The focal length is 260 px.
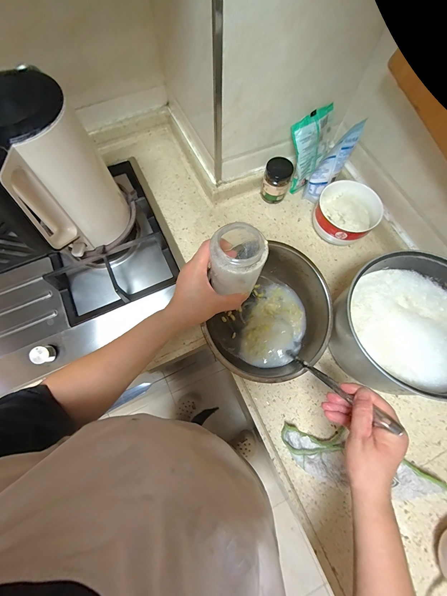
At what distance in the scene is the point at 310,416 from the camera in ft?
1.54

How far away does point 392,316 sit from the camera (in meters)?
0.43

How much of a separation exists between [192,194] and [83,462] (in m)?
0.58

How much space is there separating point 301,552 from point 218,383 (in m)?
0.75

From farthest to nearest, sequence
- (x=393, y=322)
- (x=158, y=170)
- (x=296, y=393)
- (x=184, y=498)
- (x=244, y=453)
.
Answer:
1. (x=244, y=453)
2. (x=158, y=170)
3. (x=296, y=393)
4. (x=393, y=322)
5. (x=184, y=498)

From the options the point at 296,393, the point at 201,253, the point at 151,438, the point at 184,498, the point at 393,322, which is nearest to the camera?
the point at 184,498

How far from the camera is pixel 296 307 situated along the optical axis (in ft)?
1.69

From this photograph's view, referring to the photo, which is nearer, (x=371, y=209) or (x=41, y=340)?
(x=41, y=340)

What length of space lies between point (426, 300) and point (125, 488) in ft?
1.69

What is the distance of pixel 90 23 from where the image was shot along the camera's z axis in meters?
0.50

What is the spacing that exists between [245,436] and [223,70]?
1.25m

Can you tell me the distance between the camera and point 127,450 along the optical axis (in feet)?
0.83

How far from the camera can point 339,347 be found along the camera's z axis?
0.48 m

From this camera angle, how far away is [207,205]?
62.5 centimetres

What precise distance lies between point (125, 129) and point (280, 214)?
0.47 m

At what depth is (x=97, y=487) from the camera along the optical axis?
20.2 cm

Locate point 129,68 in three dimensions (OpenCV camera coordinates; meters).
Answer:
(-0.219, -0.531, 0.593)

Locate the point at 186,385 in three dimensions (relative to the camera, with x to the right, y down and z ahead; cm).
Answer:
(-18.5, 43.4, 126.9)

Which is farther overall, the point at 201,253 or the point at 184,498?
the point at 201,253

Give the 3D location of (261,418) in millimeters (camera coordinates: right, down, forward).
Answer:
(69, 219, 466)

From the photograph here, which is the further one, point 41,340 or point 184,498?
point 41,340

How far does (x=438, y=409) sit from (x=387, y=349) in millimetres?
195

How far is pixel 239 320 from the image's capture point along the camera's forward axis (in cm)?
50.1
